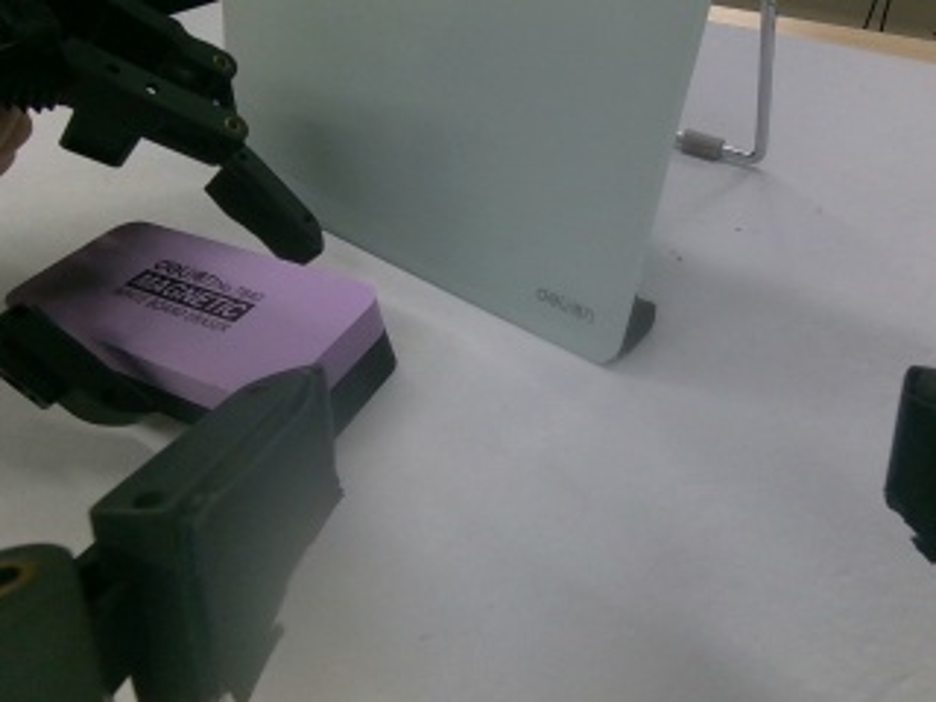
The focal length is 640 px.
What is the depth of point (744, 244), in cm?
23.7
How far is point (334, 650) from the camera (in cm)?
13.7
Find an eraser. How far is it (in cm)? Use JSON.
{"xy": [203, 314], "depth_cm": 17.8}
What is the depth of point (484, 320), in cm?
21.3
